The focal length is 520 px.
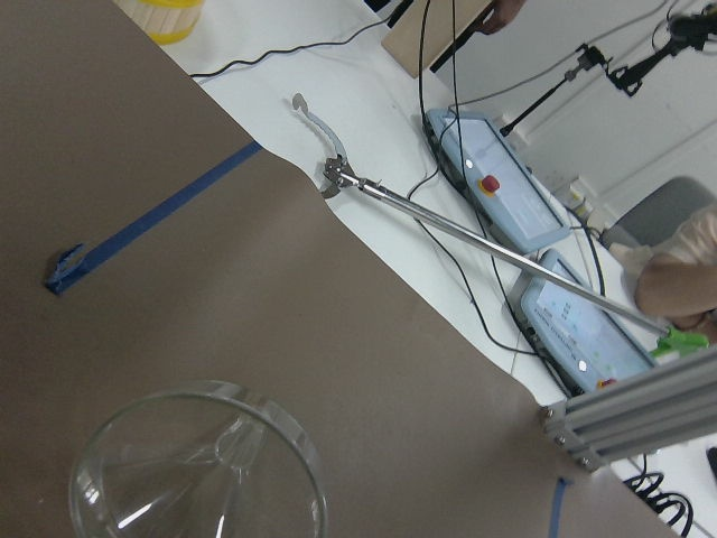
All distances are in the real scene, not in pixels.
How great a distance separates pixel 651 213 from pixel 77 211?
1.675 metres

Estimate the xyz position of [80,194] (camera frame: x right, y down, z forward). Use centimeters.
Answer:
(-17.4, -4.8, 32.5)

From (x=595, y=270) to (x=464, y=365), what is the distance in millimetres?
651

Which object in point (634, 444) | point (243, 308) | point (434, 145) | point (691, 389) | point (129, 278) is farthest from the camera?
point (434, 145)

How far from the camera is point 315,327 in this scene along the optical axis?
1.258 feet

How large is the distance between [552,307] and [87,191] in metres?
0.646

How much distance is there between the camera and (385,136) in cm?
80.3

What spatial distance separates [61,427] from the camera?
10.08 inches

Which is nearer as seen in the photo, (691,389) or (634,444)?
(691,389)

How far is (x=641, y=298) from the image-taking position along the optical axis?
3.474 feet

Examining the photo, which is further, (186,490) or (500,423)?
(500,423)

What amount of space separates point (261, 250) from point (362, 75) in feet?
1.858

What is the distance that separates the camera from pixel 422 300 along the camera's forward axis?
0.474 m

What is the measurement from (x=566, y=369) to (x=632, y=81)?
650 mm

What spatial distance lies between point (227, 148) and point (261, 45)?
37.4 cm

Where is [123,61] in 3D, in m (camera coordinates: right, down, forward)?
(-0.183, -0.164, 0.404)

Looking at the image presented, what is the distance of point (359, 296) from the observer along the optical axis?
42.7 cm

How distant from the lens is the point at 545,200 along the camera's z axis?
963mm

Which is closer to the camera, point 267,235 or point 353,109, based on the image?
point 267,235

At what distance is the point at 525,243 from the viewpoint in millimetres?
820

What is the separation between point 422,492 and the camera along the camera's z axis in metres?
0.366

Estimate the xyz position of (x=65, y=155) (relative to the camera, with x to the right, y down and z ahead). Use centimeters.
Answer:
(-18.8, -7.5, 33.3)

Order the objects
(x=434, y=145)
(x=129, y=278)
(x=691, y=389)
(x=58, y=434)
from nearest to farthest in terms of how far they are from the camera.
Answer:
(x=58, y=434) → (x=129, y=278) → (x=691, y=389) → (x=434, y=145)
